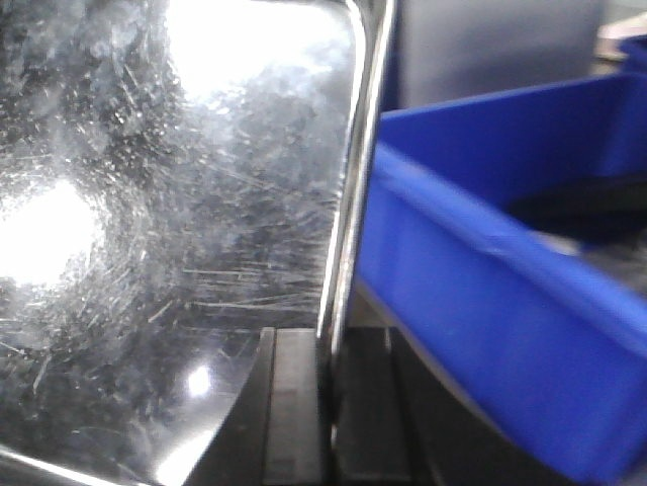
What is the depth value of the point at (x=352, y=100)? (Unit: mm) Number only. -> 140
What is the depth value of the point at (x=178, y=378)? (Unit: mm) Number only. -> 158
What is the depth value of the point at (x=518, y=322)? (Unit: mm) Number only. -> 333
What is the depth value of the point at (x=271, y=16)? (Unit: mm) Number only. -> 149
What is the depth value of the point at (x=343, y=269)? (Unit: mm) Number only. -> 123
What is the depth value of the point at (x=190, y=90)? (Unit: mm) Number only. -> 161
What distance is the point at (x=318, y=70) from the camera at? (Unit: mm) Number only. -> 145
